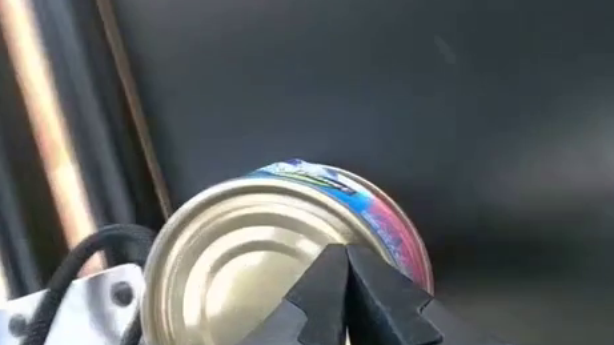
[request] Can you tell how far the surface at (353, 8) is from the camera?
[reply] 15.4 cm.
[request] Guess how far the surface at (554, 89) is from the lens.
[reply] 13.3 cm.
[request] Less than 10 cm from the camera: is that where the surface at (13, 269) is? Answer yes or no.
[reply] No.
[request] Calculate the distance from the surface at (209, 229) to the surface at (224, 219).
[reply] 0.5 cm.
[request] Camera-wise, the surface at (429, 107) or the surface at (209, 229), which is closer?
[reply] The surface at (209, 229).
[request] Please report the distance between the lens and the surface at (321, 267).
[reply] 8.8 cm.
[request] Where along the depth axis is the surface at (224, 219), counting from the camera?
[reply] 11.1 cm.
